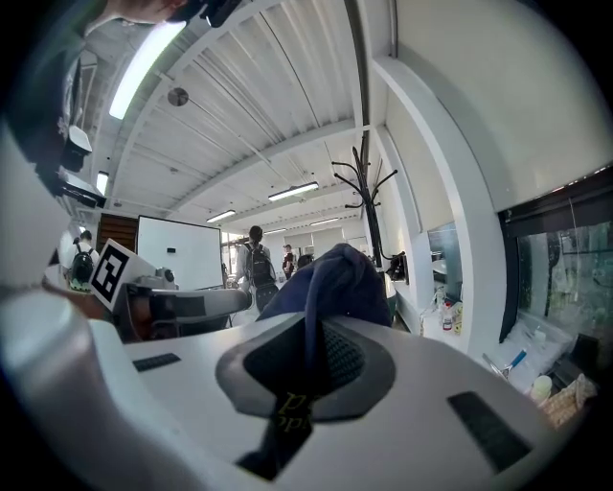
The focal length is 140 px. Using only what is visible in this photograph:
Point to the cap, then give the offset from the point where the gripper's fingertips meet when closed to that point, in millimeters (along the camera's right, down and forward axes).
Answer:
[335,278], offset (28, -26, 1)

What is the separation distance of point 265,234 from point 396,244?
4.03m

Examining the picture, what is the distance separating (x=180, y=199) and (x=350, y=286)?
15.310 ft

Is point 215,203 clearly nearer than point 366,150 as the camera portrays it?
No

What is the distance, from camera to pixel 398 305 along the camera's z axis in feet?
6.09

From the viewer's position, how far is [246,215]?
4448 mm

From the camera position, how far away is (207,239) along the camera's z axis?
6.412ft

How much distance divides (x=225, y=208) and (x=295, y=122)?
134.95 inches

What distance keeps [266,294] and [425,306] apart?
1.72 meters

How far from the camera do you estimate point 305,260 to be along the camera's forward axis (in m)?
1.86

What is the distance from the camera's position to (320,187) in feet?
12.46

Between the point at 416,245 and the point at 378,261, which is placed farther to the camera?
the point at 416,245

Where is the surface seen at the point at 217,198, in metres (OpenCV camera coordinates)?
(-2.356, -1.176, 3.367)

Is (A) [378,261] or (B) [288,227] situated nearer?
(A) [378,261]

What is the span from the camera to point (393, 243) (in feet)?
8.39

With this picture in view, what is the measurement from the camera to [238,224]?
475.9cm

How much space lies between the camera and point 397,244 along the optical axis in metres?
2.26

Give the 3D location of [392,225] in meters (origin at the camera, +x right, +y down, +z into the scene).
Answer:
(1.552, -0.311, 2.429)
